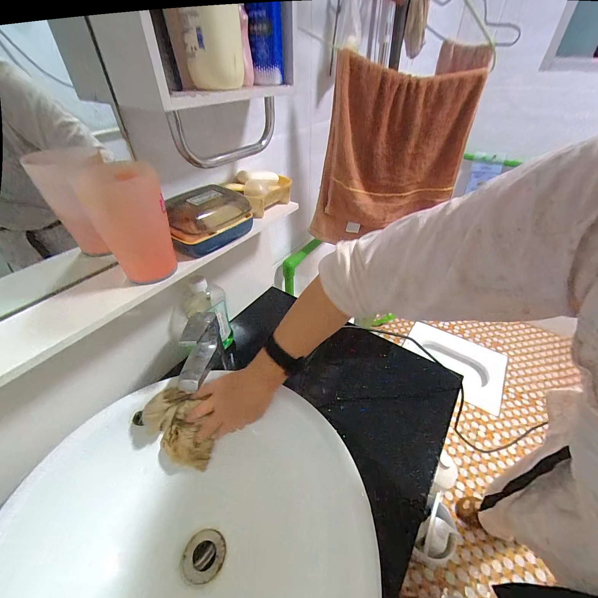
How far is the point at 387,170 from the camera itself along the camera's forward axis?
25.50 inches

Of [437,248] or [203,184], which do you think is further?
[203,184]

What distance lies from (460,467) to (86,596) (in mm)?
1249

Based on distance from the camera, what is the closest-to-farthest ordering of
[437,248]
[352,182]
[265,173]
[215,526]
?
[437,248] < [215,526] < [265,173] < [352,182]

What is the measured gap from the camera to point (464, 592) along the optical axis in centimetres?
90.3

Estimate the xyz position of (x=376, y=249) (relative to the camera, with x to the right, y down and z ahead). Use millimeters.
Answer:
(90, -57, 328)

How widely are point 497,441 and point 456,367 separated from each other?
0.359 meters

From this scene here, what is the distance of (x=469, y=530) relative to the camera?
1.004m

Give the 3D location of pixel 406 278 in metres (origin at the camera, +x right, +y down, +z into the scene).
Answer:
(0.110, -0.021, 0.291)

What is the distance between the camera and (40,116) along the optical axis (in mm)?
604

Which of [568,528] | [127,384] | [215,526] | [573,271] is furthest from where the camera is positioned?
[127,384]

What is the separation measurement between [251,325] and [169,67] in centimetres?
50.2

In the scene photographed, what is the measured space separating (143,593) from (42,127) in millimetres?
873

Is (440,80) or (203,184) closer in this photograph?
(203,184)

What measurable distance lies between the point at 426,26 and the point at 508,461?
1510mm

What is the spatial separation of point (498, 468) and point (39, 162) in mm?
1580

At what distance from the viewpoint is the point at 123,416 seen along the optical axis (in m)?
0.466

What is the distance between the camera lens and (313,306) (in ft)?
1.326

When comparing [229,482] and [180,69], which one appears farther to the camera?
[229,482]

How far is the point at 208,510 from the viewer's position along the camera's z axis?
469 mm

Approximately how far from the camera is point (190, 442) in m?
0.467

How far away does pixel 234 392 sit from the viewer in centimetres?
43.9

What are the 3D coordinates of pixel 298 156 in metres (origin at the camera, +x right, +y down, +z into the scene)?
(-0.002, -0.355, 0.712)
